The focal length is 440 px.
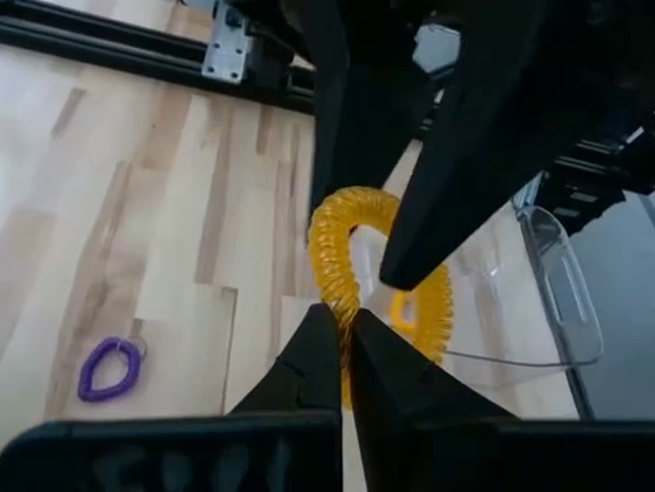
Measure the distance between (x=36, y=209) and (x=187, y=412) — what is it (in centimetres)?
24.2

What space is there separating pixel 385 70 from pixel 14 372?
14.05 inches

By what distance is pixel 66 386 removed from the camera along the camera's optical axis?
0.333 m

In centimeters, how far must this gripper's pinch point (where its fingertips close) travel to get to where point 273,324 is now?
31.8

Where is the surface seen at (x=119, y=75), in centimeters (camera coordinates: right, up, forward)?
(-26.0, 21.2, 53.7)

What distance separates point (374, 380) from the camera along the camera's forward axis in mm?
75

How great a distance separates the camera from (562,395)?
0.473m

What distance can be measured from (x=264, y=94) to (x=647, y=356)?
1.813 m

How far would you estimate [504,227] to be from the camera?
23.49 inches

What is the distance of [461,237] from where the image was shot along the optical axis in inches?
4.40

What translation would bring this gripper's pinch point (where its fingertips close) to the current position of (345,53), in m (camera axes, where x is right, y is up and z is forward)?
(0.000, 0.074, 0.016)

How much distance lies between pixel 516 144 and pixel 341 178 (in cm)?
4.8

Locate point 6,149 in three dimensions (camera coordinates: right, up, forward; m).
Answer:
(-0.328, 0.098, 0.432)

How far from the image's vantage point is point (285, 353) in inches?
3.08

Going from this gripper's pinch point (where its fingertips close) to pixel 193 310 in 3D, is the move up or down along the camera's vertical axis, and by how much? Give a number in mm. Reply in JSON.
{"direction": "down", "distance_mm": 39}

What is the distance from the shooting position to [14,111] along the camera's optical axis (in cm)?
46.0

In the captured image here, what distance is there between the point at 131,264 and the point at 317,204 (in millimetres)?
332

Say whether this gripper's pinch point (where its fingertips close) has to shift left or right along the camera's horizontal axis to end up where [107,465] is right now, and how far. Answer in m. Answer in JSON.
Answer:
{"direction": "left", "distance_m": 0.023}

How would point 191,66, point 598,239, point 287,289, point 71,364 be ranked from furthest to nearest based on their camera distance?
point 598,239 > point 191,66 > point 287,289 > point 71,364

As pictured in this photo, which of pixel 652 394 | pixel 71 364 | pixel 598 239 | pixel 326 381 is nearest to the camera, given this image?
pixel 326 381

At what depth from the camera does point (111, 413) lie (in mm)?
333

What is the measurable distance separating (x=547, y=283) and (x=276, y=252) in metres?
0.341

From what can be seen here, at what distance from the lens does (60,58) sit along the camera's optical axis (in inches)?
20.63

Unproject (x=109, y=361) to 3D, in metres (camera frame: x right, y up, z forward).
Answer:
(-0.179, -0.095, 0.352)

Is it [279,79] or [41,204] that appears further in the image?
[279,79]

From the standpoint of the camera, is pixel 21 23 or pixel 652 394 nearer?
pixel 21 23

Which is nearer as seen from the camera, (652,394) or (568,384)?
(568,384)
